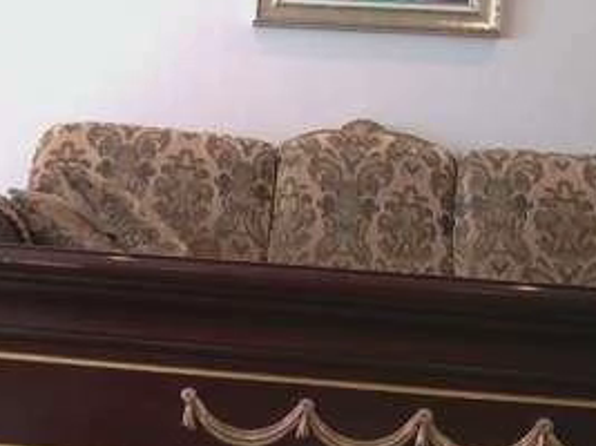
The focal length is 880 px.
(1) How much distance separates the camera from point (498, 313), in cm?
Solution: 80.3 centimeters
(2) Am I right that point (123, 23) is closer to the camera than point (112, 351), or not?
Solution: no
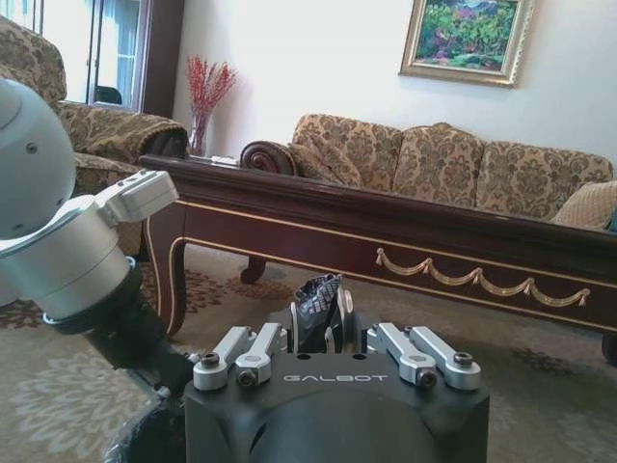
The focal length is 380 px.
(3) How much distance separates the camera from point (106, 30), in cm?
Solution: 281.5 centimeters
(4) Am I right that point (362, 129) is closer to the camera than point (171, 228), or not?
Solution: no
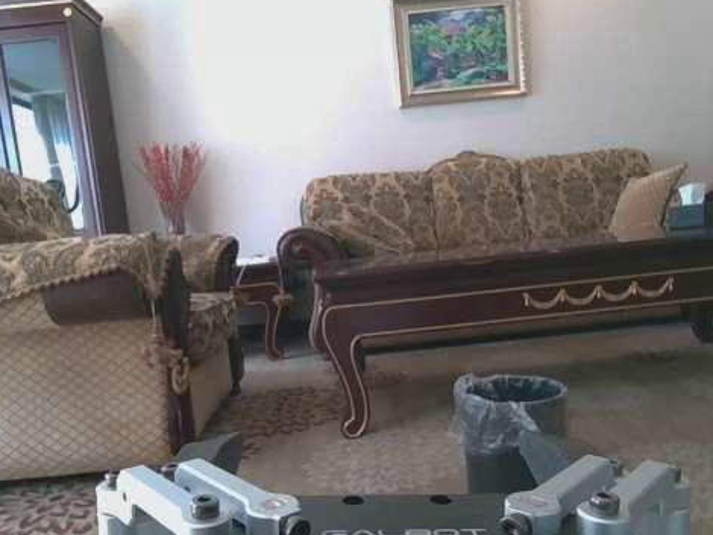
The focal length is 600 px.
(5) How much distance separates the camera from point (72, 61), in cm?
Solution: 330.3 centimeters
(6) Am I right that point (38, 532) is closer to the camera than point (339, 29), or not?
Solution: yes
